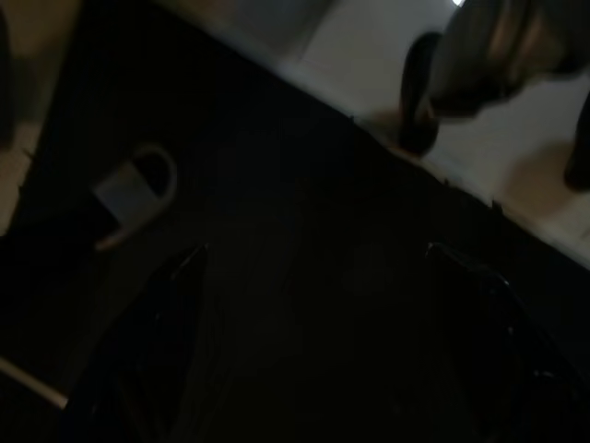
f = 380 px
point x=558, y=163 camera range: 58.9cm
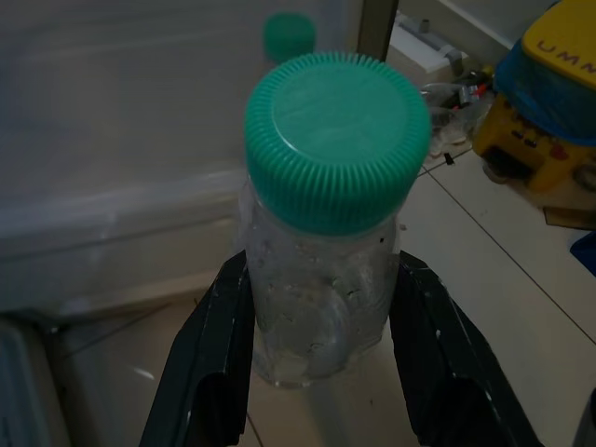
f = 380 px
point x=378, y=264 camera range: 8.0cm
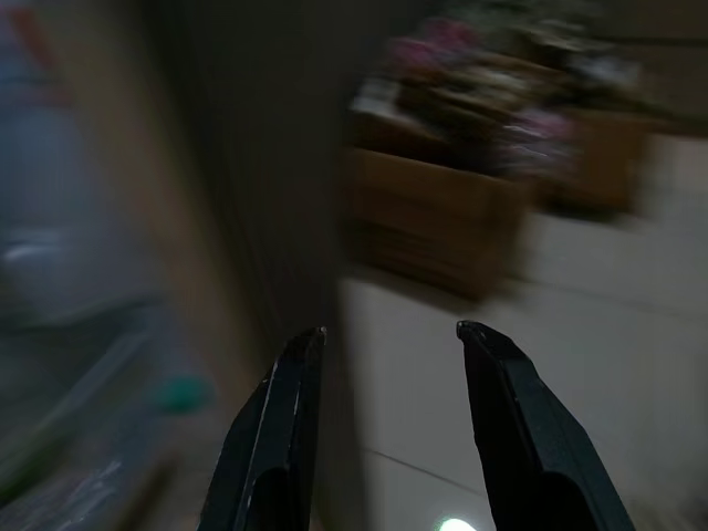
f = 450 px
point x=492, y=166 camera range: 93.2cm
